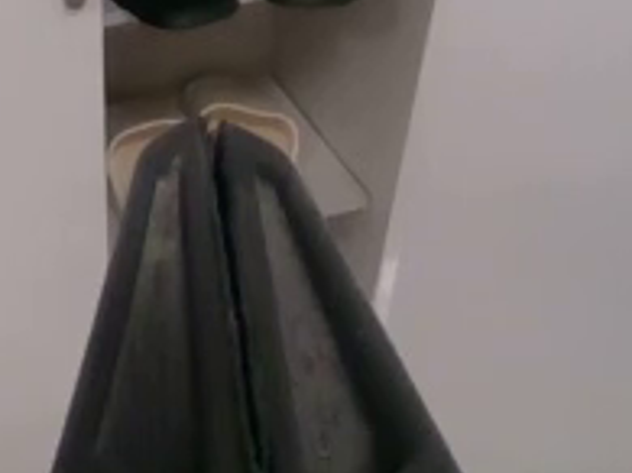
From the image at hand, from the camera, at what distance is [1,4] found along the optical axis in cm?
53.0

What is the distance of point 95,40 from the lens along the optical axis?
22.33 inches

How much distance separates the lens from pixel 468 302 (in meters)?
0.826

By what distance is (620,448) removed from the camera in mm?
853

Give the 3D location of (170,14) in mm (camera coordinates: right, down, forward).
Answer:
(-89, -134, 644)

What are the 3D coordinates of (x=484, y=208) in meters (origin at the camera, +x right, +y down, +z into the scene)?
(0.110, -0.019, 0.767)

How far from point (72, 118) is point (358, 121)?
296 millimetres

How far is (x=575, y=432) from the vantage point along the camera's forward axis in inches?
33.95

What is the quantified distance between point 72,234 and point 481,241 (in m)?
0.293

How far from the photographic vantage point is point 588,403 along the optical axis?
839 mm

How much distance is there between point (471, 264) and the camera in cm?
80.0

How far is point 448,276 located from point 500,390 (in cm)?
11.1

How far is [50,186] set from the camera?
2.033 ft

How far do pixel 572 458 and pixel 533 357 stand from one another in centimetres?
10.1

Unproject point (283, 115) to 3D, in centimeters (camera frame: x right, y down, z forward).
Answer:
(-3.1, -10.3, 92.0)

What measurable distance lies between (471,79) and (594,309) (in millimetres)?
190

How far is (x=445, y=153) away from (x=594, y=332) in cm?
16.7

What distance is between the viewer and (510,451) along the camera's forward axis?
903 millimetres
